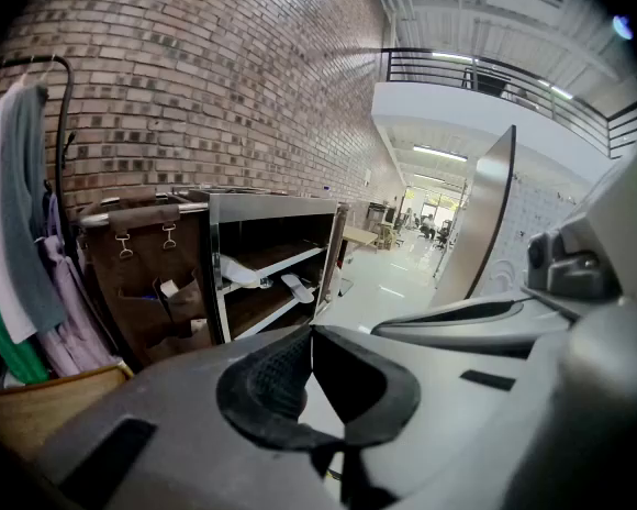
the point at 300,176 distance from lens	1.36 meters
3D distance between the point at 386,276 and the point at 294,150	2.40 meters
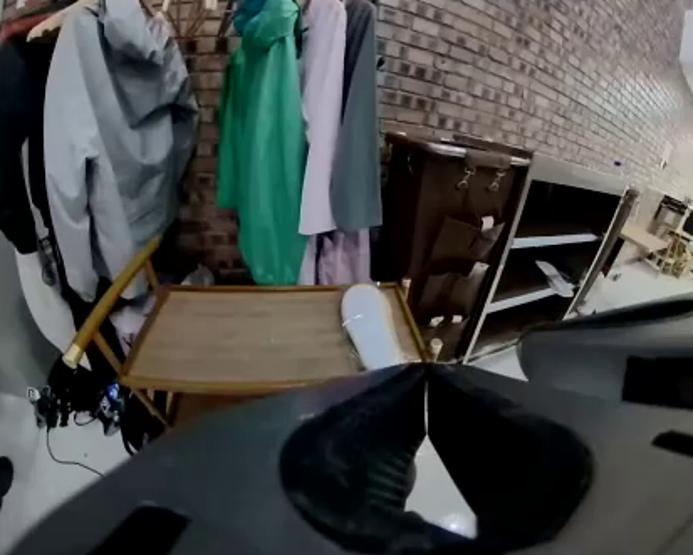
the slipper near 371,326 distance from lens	0.56 meters
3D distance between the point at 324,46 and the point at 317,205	0.34 meters
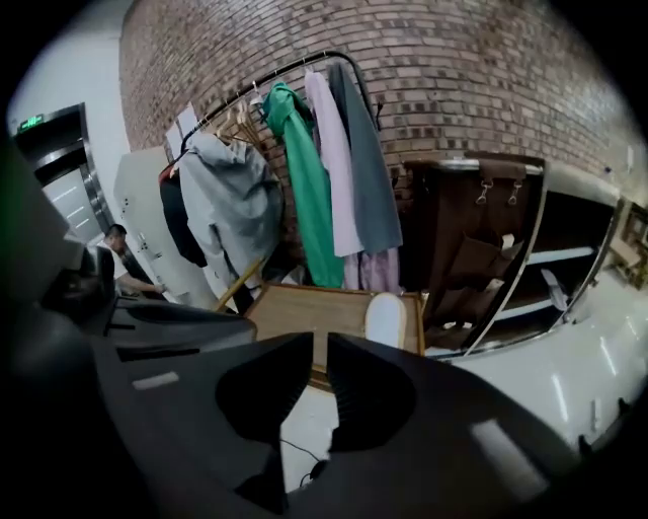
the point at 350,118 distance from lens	0.27 meters
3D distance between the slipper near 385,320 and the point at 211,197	0.79 meters
